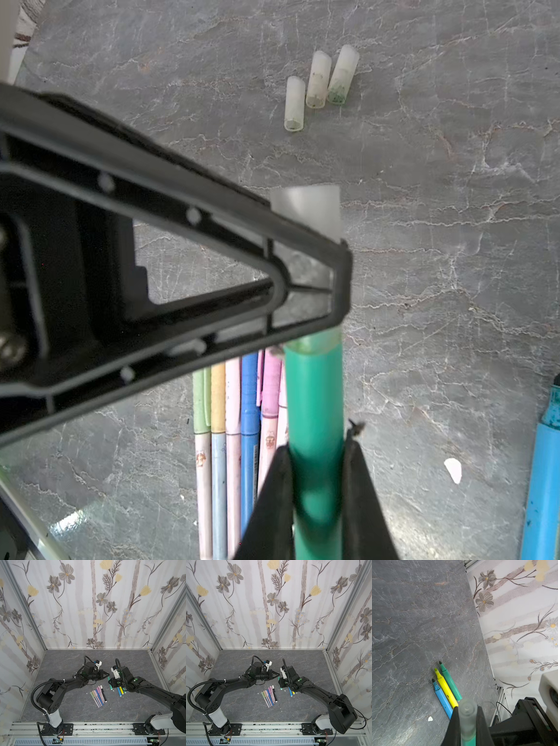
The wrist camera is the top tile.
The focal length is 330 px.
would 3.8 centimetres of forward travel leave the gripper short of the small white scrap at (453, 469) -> yes
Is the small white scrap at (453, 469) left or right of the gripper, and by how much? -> right 8.0 centimetres
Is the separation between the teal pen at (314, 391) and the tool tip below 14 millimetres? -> no
